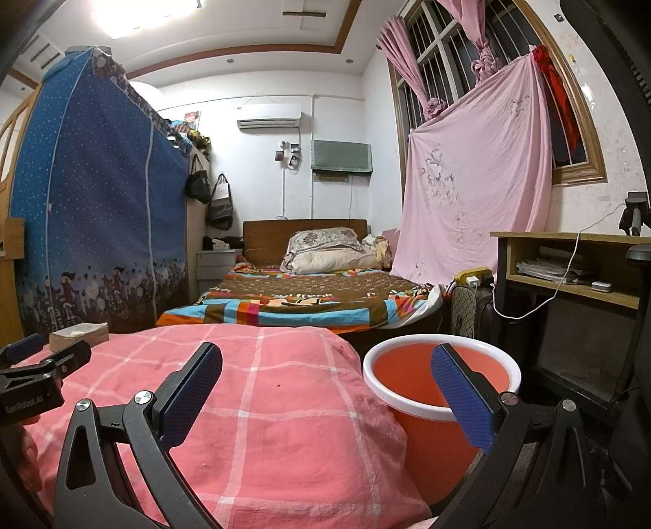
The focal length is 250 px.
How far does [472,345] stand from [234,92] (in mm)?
3558

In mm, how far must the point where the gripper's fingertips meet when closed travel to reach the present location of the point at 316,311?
756

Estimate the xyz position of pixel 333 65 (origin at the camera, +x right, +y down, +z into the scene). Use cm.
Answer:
(15.3, -278.7, 253.9)

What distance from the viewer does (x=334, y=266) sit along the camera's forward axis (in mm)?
2229

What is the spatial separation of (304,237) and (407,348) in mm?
2113

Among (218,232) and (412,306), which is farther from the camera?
(218,232)

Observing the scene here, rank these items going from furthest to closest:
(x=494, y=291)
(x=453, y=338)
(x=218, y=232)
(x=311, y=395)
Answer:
(x=218, y=232) → (x=494, y=291) → (x=453, y=338) → (x=311, y=395)

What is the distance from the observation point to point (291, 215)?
2807 millimetres

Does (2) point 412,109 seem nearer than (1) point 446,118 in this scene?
No

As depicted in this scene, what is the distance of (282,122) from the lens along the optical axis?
8.474ft

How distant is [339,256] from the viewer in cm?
227.8

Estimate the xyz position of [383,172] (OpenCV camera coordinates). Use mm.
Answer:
(649, -1056, 2468)

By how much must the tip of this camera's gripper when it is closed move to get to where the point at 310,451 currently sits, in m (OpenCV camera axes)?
(-0.011, 0.102, 0.028)

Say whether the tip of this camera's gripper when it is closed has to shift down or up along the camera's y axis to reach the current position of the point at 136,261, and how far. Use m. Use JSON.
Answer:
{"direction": "up", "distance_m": 0.091}

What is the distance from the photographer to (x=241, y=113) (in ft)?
8.02

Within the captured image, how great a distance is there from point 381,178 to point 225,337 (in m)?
2.57

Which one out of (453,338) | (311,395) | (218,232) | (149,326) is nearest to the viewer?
(311,395)

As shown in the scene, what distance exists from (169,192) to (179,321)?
1.23m

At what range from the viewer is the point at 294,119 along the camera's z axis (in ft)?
8.35

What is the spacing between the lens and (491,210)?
1039 millimetres

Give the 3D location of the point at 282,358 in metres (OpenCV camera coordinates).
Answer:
(-0.052, 0.114, 0.313)

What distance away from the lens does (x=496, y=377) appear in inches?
13.28

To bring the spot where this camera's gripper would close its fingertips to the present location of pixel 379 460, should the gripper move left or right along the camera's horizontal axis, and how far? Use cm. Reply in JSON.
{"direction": "right", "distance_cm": 4.8}

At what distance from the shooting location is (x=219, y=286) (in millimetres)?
1449

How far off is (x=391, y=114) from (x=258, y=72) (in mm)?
1986

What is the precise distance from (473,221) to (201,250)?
242.3cm

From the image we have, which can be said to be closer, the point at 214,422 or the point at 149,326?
the point at 214,422
